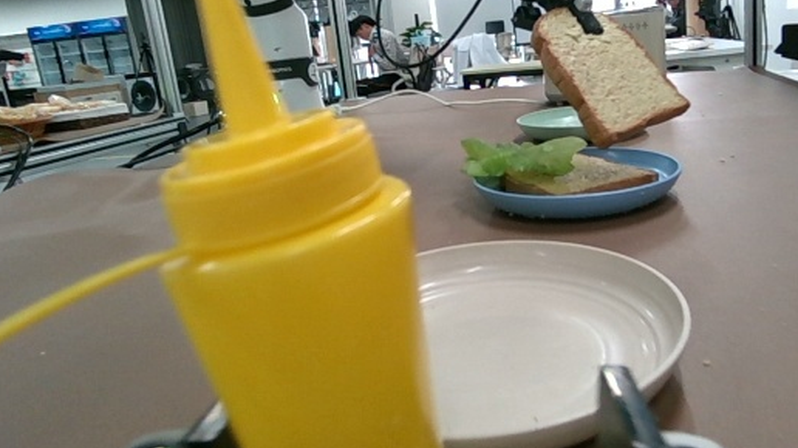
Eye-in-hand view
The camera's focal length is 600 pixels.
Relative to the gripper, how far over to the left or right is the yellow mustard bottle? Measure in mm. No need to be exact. left 26 millimetres
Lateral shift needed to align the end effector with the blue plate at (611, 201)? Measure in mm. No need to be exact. right 119 millimetres
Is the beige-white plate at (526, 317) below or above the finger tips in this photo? above
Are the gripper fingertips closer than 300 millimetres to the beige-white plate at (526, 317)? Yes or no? yes
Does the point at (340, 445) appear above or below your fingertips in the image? below
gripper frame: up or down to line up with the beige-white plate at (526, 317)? down
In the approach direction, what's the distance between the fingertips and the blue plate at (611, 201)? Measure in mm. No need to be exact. 326 millimetres
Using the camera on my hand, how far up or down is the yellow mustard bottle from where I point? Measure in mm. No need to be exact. up 44 millimetres
